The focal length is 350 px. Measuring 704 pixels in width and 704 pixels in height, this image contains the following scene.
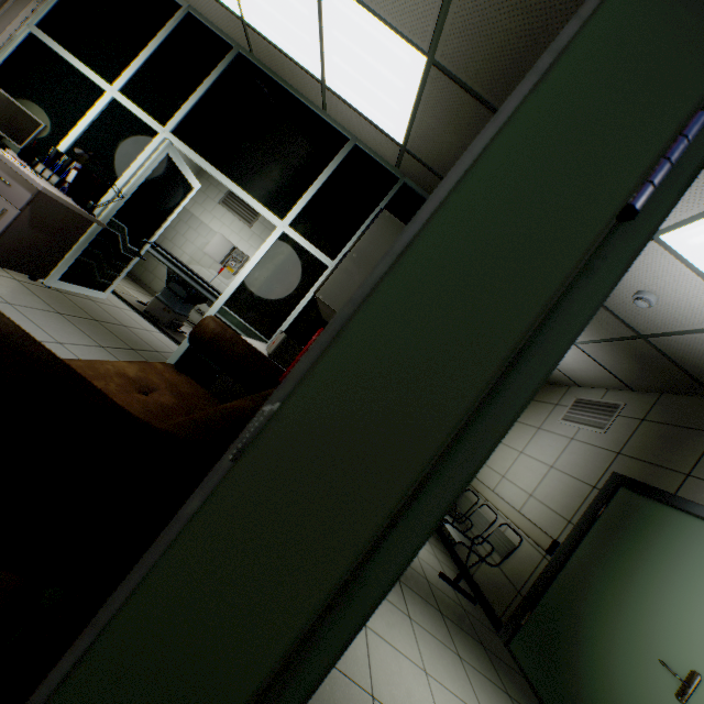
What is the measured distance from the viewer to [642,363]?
12.6ft

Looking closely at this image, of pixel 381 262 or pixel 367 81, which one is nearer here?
pixel 381 262

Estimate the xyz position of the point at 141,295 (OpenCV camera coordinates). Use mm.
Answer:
(-3895, -1047, 6508)

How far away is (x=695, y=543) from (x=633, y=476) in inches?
37.0

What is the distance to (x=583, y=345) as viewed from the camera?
4367 millimetres

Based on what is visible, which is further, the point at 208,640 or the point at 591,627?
the point at 591,627

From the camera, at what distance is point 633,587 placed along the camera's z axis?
301cm

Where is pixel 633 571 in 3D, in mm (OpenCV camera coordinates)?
(2470, 1929, 3094)

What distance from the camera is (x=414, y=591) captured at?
3287 mm

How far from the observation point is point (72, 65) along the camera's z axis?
12.4 feet

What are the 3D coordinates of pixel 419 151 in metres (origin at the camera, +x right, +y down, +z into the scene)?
(0.64, -1.91, 3.35)

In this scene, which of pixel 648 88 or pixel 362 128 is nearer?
pixel 648 88

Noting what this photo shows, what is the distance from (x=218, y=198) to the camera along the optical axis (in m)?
7.39

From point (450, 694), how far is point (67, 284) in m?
5.03

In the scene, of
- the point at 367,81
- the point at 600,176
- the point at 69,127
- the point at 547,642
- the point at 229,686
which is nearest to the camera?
the point at 229,686

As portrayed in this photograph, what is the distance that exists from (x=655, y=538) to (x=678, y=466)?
762 millimetres

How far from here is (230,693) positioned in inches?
17.1

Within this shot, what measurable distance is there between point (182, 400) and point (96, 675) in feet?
5.09

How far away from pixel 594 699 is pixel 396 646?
1800mm

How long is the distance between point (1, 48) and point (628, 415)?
8.09 m

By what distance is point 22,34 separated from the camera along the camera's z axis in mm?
3732

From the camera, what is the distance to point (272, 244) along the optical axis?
3754mm

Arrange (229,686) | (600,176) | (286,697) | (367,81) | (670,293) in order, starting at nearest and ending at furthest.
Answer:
(229,686) → (600,176) → (286,697) → (670,293) → (367,81)
